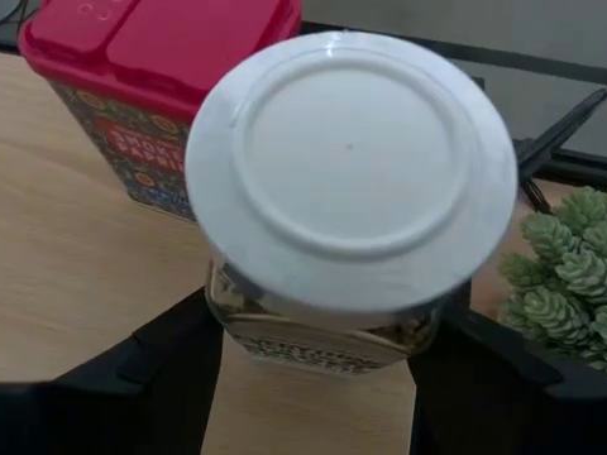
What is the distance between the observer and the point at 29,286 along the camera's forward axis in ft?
0.507

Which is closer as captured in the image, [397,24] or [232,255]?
[232,255]

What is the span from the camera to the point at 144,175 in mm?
140

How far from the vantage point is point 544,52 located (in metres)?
1.484

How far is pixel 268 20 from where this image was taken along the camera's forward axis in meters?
0.104

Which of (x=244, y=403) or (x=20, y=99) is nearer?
(x=244, y=403)

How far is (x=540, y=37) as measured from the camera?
1.513 meters

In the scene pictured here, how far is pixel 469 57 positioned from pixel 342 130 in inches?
64.23

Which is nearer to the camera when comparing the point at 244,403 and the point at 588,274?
the point at 244,403

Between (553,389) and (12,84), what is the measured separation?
244 mm

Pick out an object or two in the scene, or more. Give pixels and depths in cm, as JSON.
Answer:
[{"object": "white-lidded jar", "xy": [352, 164], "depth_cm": 6.0}, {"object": "green fuzzy plant", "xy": [597, 273], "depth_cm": 19.5}]

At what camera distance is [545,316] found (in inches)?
7.96

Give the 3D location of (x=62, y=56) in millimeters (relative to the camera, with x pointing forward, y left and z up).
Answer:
(98, 60, 43)

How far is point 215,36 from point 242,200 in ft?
0.198

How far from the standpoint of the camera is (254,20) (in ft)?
0.338

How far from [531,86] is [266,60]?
163.6cm

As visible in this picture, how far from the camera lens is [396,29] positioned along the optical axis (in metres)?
1.497

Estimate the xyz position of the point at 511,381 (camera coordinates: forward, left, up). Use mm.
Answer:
(65, -32, -24)
